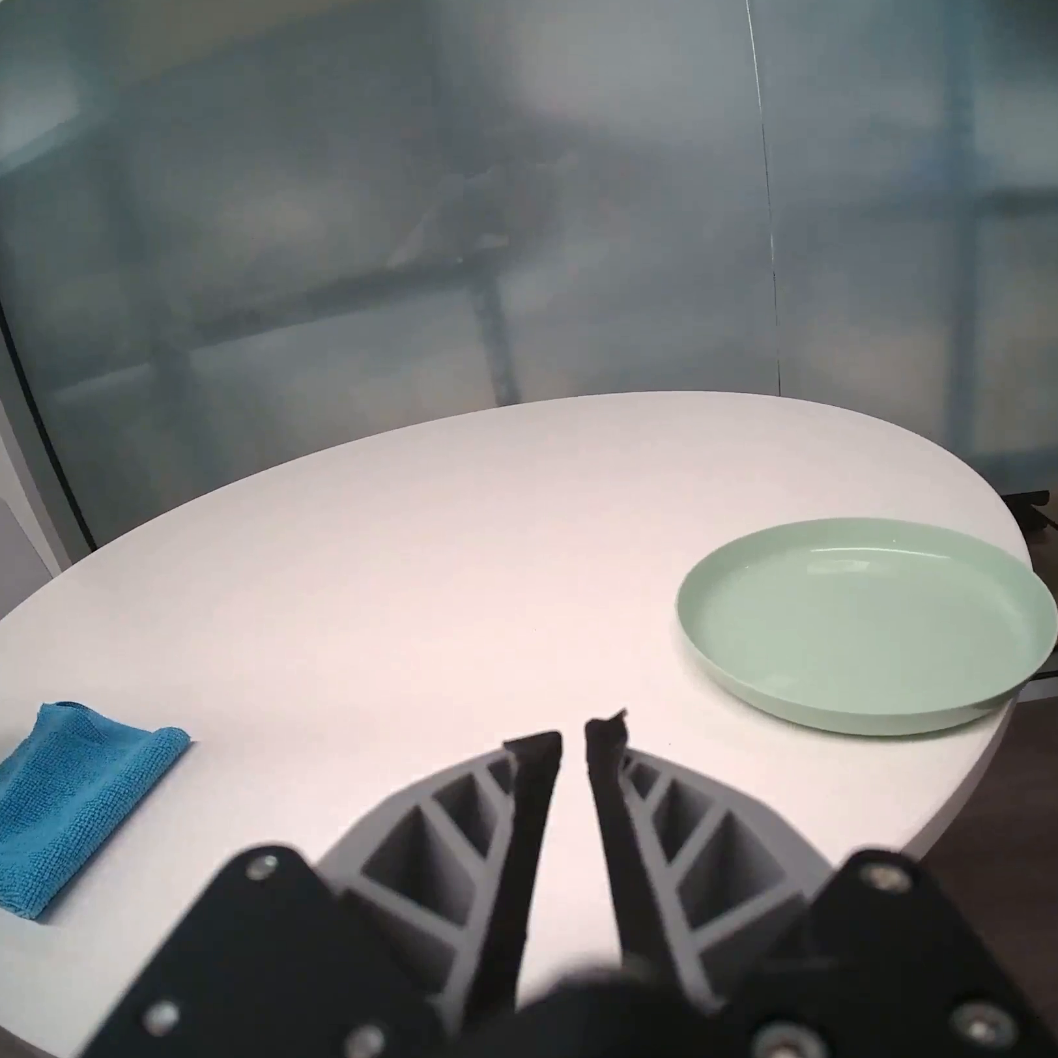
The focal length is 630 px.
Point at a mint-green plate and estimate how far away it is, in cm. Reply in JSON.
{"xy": [841, 624], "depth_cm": 32.8}
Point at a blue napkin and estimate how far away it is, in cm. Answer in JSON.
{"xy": [19, 835], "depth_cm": 25.8}
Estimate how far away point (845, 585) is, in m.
0.358
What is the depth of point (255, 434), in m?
1.108
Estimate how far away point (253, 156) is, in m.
0.887
